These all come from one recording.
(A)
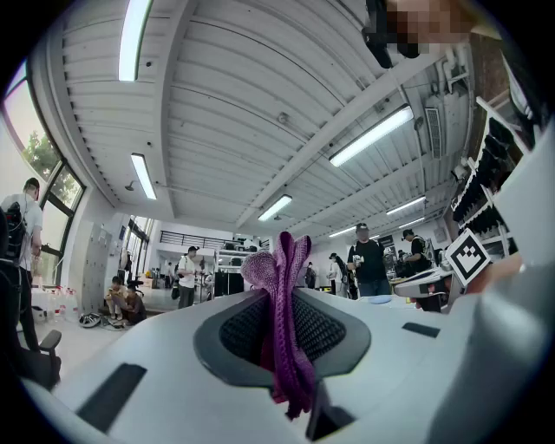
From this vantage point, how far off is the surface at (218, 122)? 132 cm
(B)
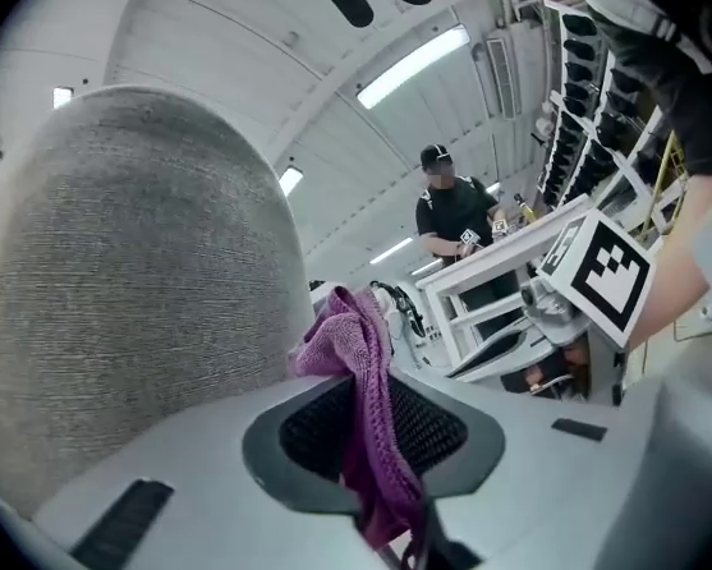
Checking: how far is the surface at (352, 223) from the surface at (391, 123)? 187 cm
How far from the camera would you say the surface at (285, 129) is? 167 cm
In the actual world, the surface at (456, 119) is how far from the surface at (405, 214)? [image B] 198 cm
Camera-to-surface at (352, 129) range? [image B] 187 cm
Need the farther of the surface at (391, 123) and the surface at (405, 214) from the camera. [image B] The surface at (405, 214)
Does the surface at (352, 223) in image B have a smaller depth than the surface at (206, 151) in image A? No
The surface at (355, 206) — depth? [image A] 355 cm
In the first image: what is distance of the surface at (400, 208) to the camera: 314 cm
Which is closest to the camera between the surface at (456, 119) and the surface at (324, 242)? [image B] The surface at (456, 119)
